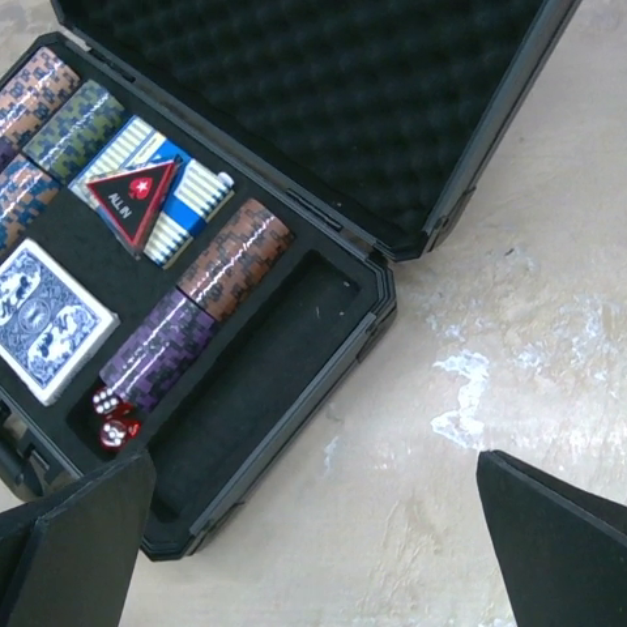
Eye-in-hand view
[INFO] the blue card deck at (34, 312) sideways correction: Left: 17.5 centimeters.
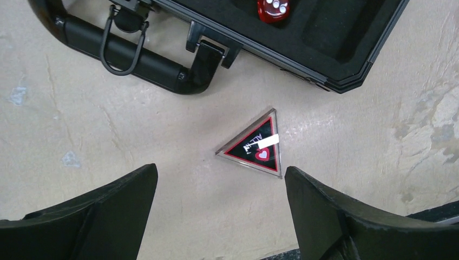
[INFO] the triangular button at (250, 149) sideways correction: Right: 2.5 centimeters.
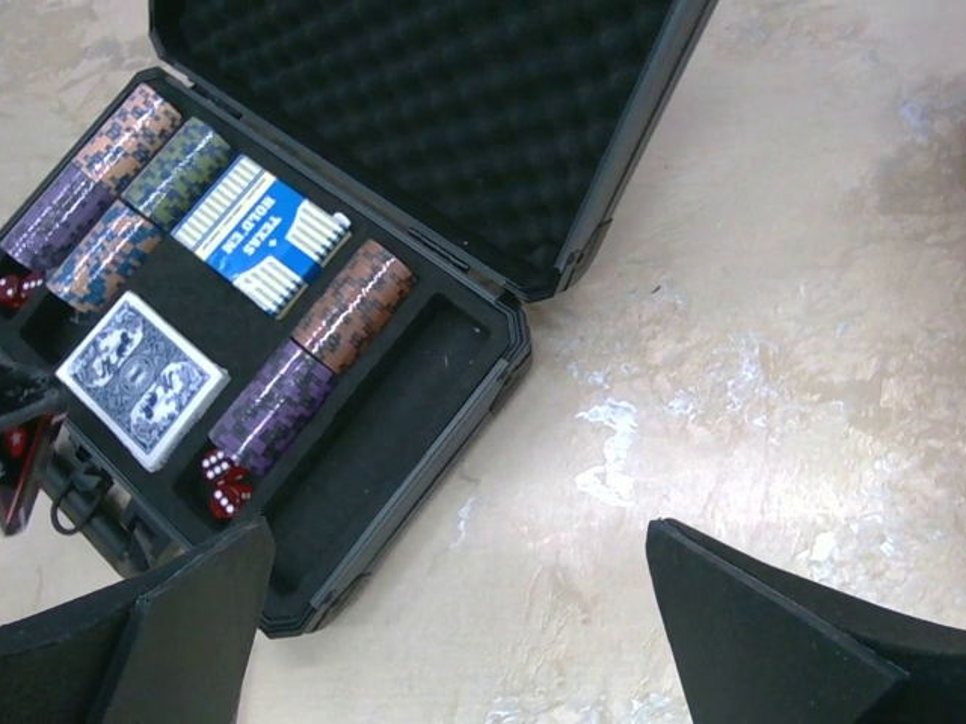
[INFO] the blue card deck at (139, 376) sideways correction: Left: 18.2 centimeters.
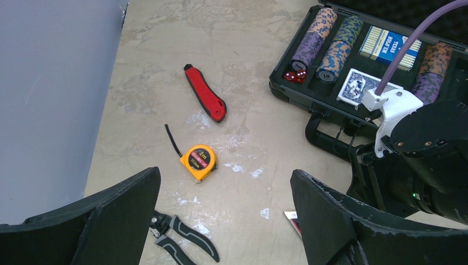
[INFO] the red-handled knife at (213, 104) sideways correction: Left: 3.8 centimeters.
